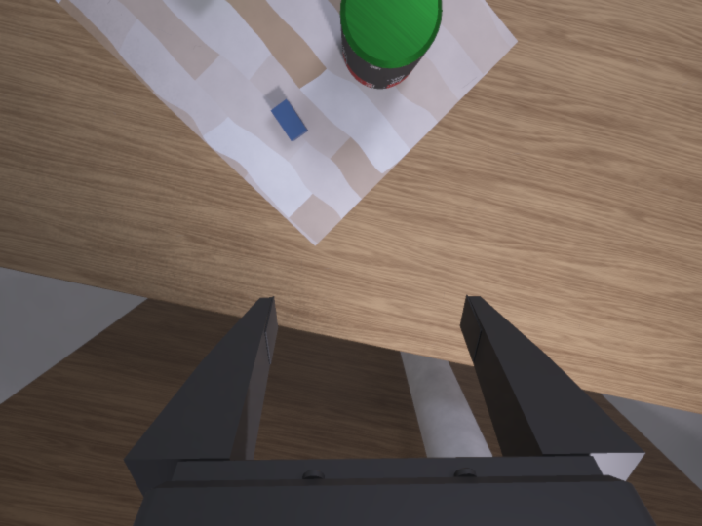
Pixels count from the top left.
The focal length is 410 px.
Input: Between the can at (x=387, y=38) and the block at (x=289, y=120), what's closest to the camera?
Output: can
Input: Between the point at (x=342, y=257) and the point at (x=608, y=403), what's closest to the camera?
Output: point at (x=342, y=257)
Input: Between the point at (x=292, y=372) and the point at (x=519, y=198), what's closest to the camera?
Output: point at (x=519, y=198)
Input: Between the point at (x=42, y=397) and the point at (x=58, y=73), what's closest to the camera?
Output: point at (x=58, y=73)
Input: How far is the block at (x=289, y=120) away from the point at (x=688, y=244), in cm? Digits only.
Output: 45.2
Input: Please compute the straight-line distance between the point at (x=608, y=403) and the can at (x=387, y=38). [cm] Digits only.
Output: 121.5
